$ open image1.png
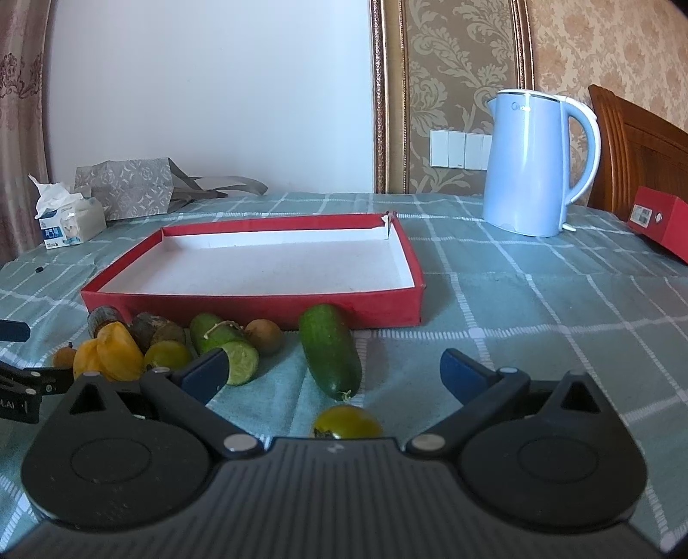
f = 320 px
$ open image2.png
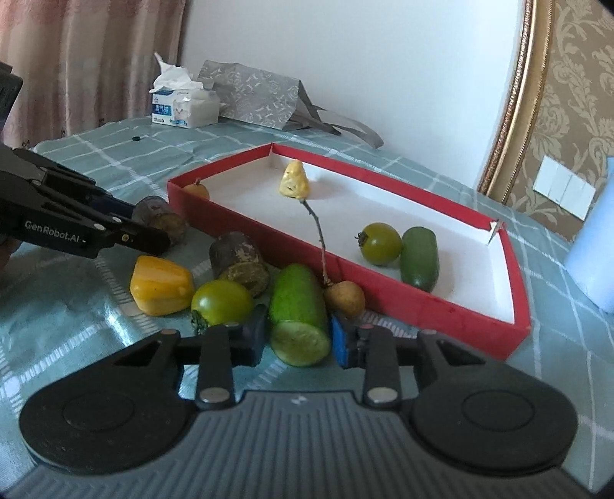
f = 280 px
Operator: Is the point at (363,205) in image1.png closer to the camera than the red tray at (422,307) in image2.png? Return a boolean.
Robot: false
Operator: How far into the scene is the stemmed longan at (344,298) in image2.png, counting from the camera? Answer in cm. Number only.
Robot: 16.0
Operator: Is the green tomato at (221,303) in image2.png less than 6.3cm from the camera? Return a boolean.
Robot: false
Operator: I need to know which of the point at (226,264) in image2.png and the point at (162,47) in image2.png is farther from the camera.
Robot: point at (162,47) in image2.png
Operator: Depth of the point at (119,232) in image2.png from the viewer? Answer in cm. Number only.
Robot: 15.6
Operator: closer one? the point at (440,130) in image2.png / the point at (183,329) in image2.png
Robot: point at (183,329) in image2.png
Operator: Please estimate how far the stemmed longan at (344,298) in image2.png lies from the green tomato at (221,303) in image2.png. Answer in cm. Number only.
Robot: 6.9
